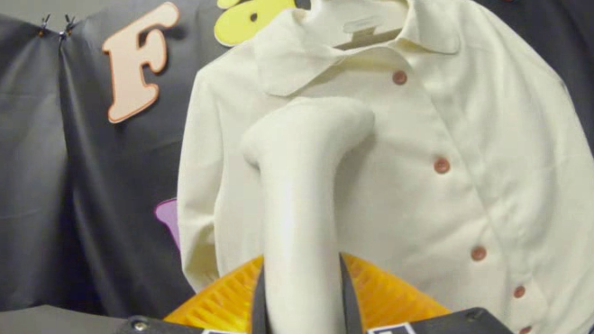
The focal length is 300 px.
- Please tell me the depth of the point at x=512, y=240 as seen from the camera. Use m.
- Roughly 0.205 m from the viewpoint.
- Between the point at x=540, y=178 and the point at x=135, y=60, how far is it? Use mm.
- It comes to 861 mm.
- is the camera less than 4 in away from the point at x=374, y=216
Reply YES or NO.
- NO
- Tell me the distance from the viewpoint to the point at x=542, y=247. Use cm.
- Estimated at 20.0 cm.
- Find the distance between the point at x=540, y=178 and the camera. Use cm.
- Approximately 21.6 cm.
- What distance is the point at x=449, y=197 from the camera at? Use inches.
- Approximately 8.7 in.
